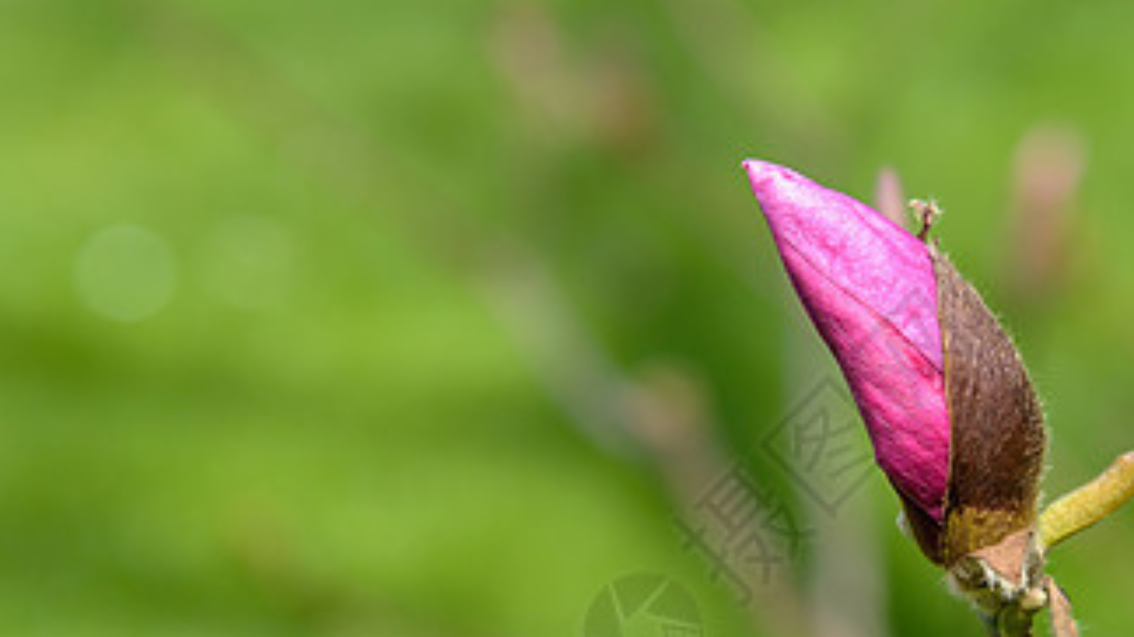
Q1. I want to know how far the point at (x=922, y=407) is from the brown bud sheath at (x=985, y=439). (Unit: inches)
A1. 0.3 in

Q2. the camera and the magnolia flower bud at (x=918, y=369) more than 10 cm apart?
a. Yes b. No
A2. a

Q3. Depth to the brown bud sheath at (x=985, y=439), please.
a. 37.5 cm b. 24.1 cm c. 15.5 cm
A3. b

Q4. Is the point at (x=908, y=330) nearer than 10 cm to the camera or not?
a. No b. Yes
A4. a

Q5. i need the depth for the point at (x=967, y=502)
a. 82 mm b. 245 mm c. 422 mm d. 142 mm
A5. b

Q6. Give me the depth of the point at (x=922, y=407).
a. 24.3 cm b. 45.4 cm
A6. a

